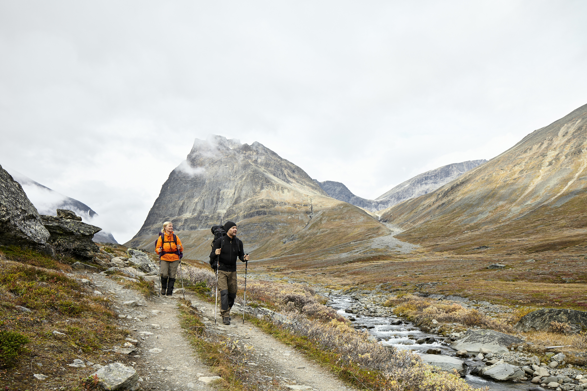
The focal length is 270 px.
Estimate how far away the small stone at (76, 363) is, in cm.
535.9
